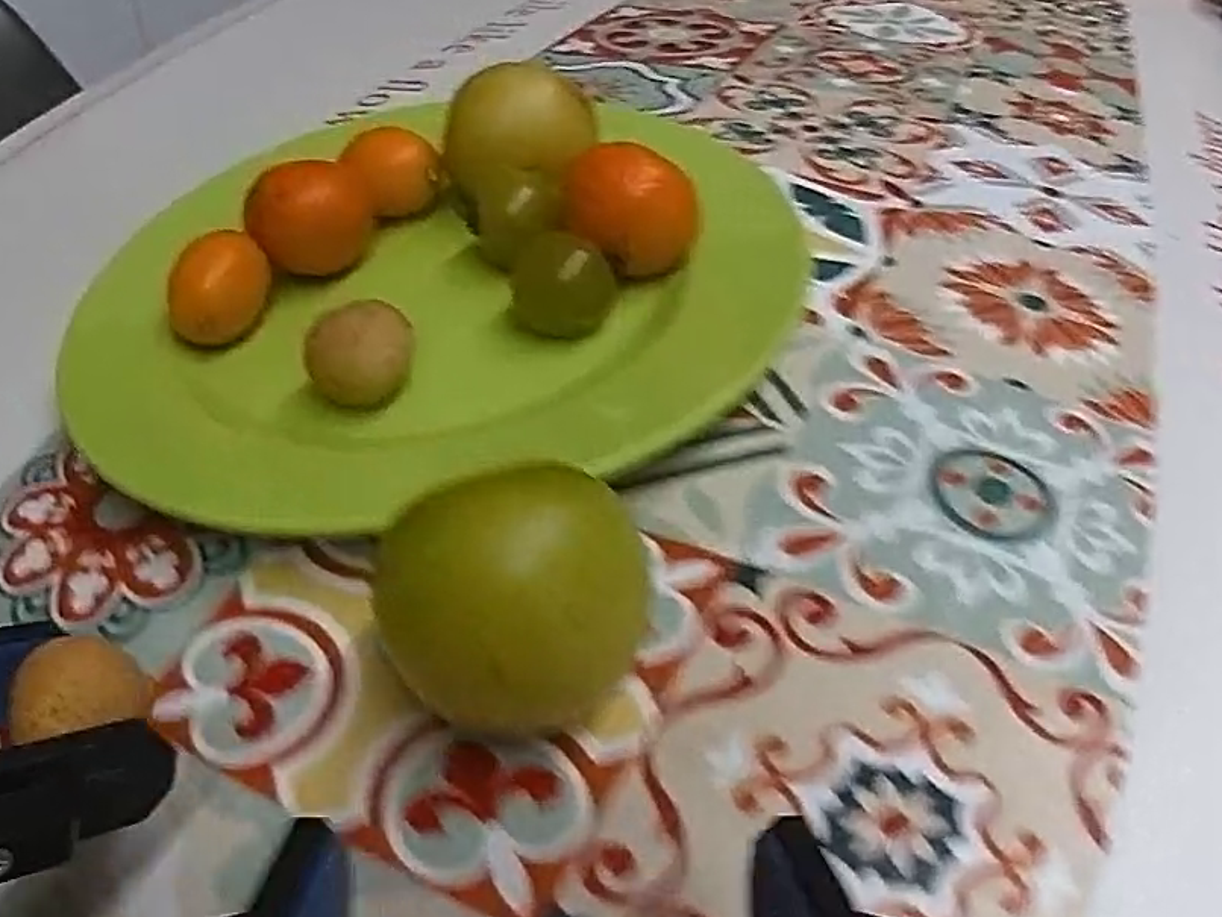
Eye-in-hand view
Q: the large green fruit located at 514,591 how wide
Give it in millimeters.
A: 46 mm
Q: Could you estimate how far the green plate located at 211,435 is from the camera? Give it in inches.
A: 8.7 in
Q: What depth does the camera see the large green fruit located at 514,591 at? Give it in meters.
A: 0.147 m
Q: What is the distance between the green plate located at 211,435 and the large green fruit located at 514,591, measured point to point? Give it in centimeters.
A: 11.6 cm
